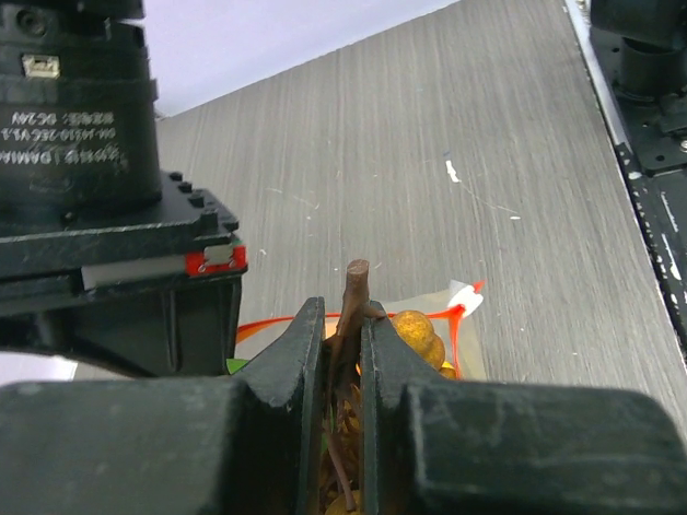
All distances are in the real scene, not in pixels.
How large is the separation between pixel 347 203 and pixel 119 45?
40.4 centimetres

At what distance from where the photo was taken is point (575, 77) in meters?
0.453

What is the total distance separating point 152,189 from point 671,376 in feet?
1.196

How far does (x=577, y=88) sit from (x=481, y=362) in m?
0.307

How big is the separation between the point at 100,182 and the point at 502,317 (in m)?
0.342

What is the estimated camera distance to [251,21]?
673mm

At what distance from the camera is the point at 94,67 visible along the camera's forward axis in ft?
0.371

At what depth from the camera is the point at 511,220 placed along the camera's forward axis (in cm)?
41.5

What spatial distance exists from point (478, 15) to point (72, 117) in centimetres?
58.0

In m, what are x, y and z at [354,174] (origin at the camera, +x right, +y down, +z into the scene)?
(0.014, -0.102, 0.530)

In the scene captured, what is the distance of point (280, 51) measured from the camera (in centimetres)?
71.0

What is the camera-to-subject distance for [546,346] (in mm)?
355

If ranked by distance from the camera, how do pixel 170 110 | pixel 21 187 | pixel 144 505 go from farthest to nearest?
pixel 170 110
pixel 21 187
pixel 144 505

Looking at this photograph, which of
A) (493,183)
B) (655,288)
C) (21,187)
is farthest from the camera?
(493,183)

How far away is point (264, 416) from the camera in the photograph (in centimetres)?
4.4

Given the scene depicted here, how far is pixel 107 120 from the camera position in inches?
4.68

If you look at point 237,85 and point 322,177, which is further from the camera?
point 237,85

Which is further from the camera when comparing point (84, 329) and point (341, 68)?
point (341, 68)

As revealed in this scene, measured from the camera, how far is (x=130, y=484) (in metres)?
0.029

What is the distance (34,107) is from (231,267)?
68mm

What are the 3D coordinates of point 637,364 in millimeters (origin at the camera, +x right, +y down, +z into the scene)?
(224, 82, 322)

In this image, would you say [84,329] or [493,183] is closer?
[84,329]

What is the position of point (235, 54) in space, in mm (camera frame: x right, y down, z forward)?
(-183, -345, 724)
